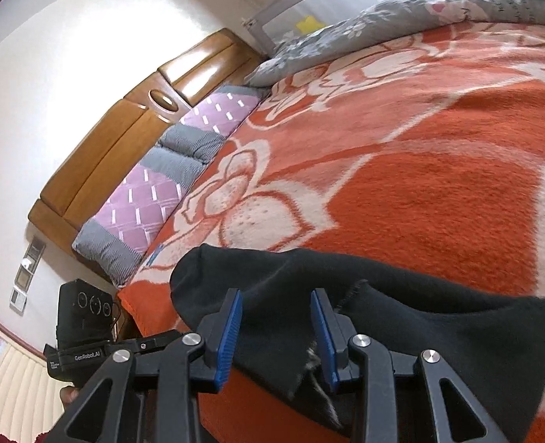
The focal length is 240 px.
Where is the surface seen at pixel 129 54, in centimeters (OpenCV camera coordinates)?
(-84.8, -100.9, 97.8)

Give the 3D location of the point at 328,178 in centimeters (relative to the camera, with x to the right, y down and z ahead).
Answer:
(8.9, -6.8, 37.1)

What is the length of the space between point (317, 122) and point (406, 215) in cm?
38.5

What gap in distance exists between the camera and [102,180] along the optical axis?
865 mm

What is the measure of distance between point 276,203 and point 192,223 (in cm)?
34.1

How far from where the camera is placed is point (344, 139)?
16.24 inches

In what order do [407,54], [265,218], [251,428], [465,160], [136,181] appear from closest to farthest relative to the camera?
1. [251,428]
2. [465,160]
3. [265,218]
4. [407,54]
5. [136,181]

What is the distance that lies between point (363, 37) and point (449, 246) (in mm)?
856

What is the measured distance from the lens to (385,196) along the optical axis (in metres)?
0.269

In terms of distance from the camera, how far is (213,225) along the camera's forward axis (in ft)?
1.805

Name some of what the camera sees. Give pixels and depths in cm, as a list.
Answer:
- pants (413, 322): 13.6 cm
- wooden headboard (130, 132): 95.9 cm

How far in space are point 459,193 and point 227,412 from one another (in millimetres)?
350

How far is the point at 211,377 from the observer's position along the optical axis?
6.2 cm

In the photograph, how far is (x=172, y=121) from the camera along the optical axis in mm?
1094

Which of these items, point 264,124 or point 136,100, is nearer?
point 264,124

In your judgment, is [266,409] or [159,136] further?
[159,136]

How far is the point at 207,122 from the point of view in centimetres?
105.9

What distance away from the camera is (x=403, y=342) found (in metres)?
0.129
